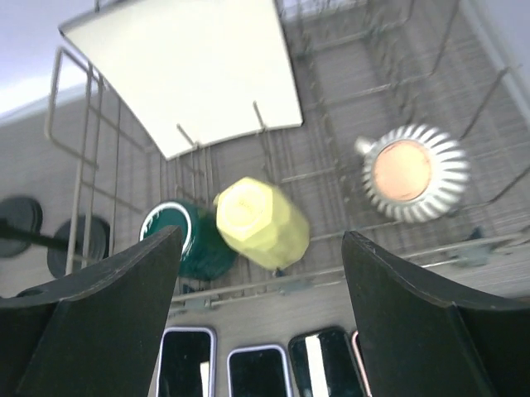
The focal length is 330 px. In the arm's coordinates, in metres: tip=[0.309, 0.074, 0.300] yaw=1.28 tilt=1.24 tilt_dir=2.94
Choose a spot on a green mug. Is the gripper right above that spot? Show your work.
Green mug: pixel (207, 258)
Going straight down, the gripper lands at: (321, 289)
Gap right in the picture ≈ -0.113 m
Gap up in the picture ≈ 0.026 m
Picture right, in the arm's axes = (cos(yaw), sin(yaw)) = (cos(1.28), sin(1.28)) = (0.287, 0.958)
Picture up, in the arm's axes = (-sin(yaw), cos(yaw)) = (-0.958, 0.287)
Move = gap right × picture right + gap up × picture up = -0.113 × (0.287, 0.958) + 0.026 × (-0.958, 0.287) = (-0.057, -0.101) m
New position = tip + move = (0.309, 0.074) + (-0.057, -0.101) = (0.252, -0.027) m
Distance to move = √((-0.057)² + (-0.101)²) = 0.116 m
Lined up (within 0.02 m)? 0.116 ≥ 0.02, so no
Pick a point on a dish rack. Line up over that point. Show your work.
Dish rack: pixel (379, 65)
Going straight down, the gripper lands at: (321, 289)
Gap right in the picture ≈ 0.108 m
Gap up in the picture ≈ 0.330 m
Picture right, in the arm's axes = (cos(yaw), sin(yaw)) = (cos(1.28), sin(1.28)) = (0.287, 0.958)
Picture up, in the arm's axes = (-sin(yaw), cos(yaw)) = (-0.958, 0.287)
Move = gap right × picture right + gap up × picture up = 0.108 × (0.287, 0.958) + 0.330 × (-0.958, 0.287) = (-0.285, 0.198) m
New position = tip + move = (0.309, 0.074) + (-0.285, 0.198) = (0.024, 0.272) m
Distance to move = √((-0.285)² + 0.198²) = 0.347 m
Lined up before moving (within 0.02 m)? 0.347 ≥ 0.02, so no
